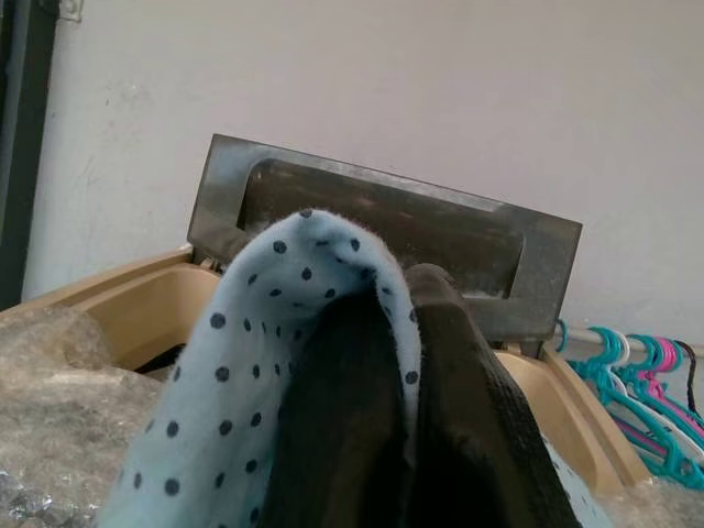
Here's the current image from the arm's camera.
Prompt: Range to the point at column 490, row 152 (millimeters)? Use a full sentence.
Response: The distance from the camera to the point at column 490, row 152 is 630 millimetres.

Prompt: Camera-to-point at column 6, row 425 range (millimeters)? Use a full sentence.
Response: From the lens, the point at column 6, row 425 is about 213 millimetres away.

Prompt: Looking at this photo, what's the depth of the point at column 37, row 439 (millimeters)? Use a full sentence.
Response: The distance between the camera and the point at column 37, row 439 comes out to 210 millimetres.

